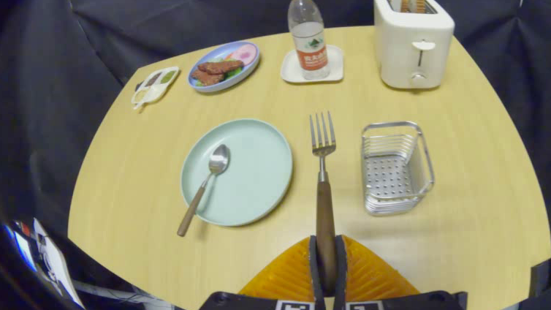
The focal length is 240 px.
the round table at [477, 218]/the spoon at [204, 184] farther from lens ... The spoon.
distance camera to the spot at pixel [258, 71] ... 21.6 inches.
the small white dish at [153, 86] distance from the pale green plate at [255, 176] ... 20.7 inches.
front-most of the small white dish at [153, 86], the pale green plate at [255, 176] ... The pale green plate.
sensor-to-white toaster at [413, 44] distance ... 10.8 inches.
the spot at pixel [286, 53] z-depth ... 21.9 inches.
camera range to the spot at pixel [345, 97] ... 16.6 inches.
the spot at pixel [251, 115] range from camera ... 18.5 inches.
